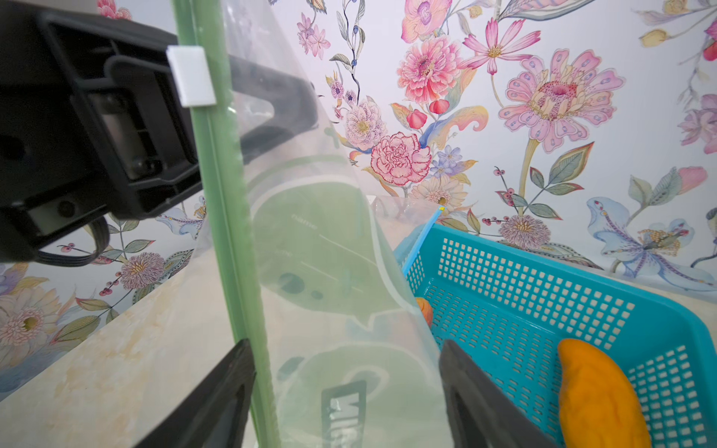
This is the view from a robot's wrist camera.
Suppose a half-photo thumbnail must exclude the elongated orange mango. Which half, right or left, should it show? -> left
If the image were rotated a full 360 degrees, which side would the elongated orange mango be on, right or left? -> right
